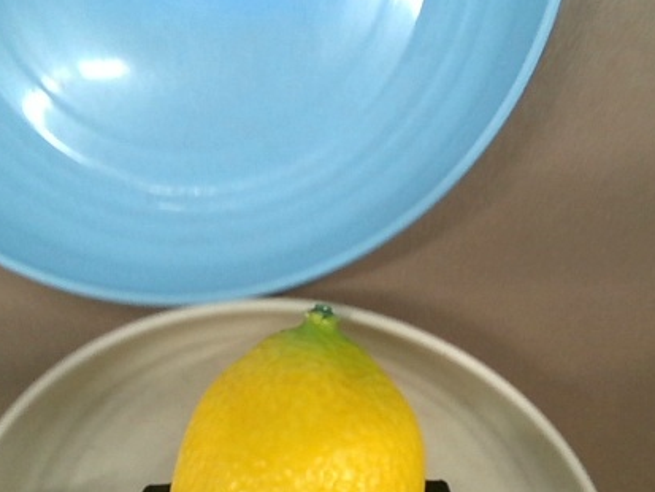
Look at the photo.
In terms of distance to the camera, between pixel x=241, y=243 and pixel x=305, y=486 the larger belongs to pixel x=241, y=243.
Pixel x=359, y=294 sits 18 cm from the camera.
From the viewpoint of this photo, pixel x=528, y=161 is 18 cm away.
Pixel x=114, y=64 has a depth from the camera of 17 cm.
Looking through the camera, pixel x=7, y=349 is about 19 cm away.
